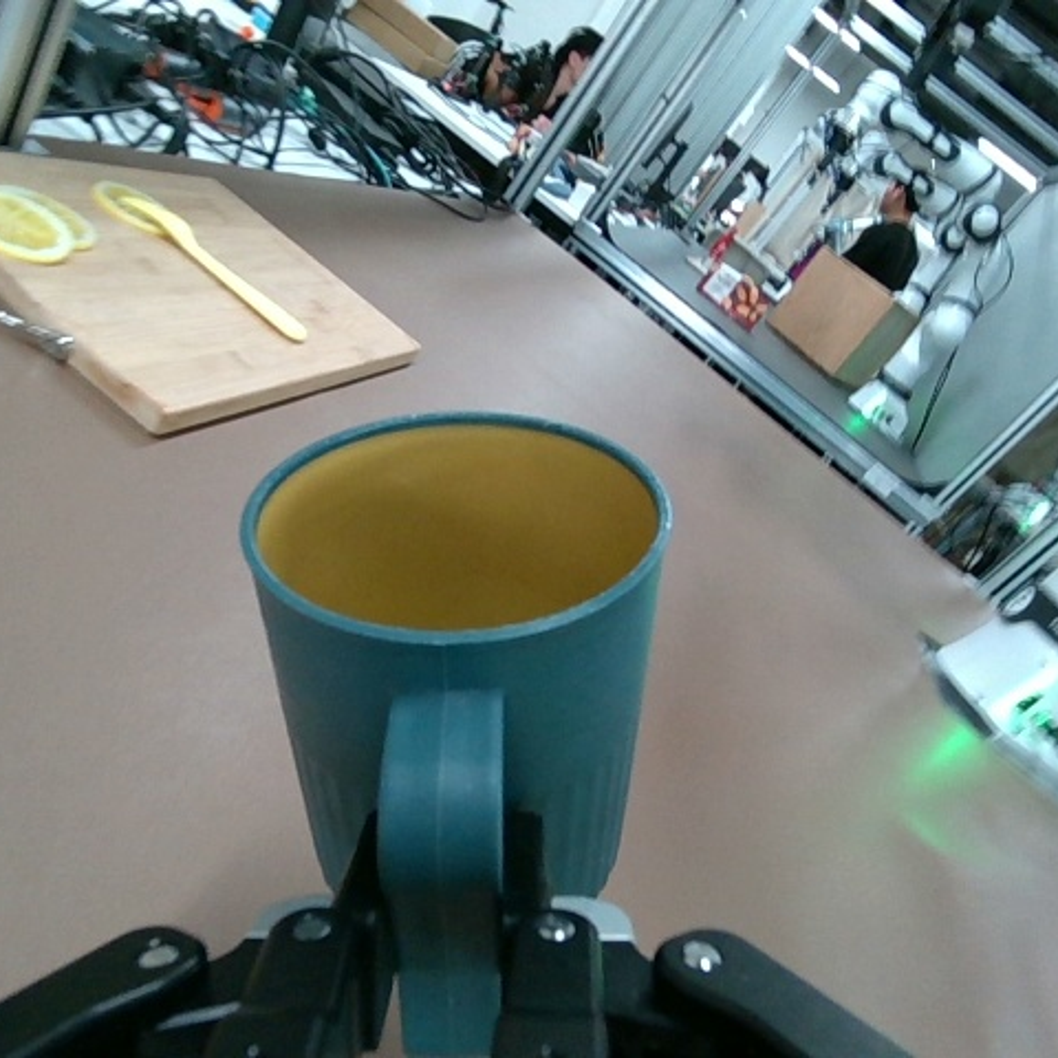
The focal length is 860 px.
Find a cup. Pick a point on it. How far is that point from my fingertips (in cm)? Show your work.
Where the fingertips would meet: pixel (451, 861), depth ≈ 16.4 cm
Cup: pixel (457, 563), depth ≈ 20.3 cm
Forward = object depth - fingertip depth = 20.3 - 16.4 = 3.9 cm
Right of the fingertips ≈ -0.1 cm
Down from the fingertips ≈ -5.6 cm
Distance = √(forward² + right² + down²) = √(3.9² + (-0.1)² + (-5.6)²) = 6.8 cm
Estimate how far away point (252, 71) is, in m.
0.967
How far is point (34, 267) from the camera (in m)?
0.458
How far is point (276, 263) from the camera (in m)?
0.662
